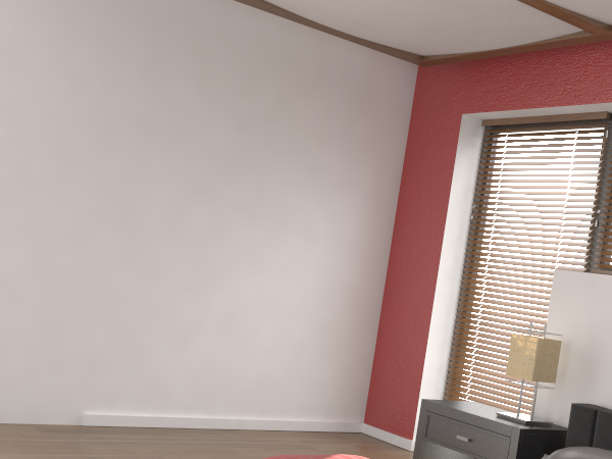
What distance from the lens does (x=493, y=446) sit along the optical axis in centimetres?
423

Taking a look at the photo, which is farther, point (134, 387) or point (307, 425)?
point (307, 425)

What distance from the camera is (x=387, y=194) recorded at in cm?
592

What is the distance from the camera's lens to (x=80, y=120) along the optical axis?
4785 millimetres

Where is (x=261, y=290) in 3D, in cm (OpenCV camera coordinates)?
(-26, 36, 543)

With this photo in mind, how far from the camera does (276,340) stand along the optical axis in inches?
217

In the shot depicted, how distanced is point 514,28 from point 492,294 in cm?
165

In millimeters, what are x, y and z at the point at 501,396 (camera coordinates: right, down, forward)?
(1134, 969, 5168)

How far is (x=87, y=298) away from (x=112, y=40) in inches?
53.8

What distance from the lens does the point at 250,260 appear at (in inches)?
212

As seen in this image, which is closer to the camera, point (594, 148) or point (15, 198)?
point (15, 198)

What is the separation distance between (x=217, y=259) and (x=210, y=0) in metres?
1.46

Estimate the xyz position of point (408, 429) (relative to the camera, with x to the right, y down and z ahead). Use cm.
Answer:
(63, 124, 553)

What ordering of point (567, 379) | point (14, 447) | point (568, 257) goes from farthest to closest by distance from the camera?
point (568, 257) → point (567, 379) → point (14, 447)

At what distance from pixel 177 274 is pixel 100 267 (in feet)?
1.48

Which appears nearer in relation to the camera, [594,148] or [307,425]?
[594,148]

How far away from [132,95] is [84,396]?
1.63 meters

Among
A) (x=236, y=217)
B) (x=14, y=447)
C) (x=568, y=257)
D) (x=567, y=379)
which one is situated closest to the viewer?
(x=14, y=447)

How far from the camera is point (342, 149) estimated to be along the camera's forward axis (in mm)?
5707

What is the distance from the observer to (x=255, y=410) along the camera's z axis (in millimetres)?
5445

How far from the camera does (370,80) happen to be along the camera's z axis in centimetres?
581

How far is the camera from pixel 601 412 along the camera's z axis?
4050mm

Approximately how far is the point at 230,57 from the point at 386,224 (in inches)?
59.6
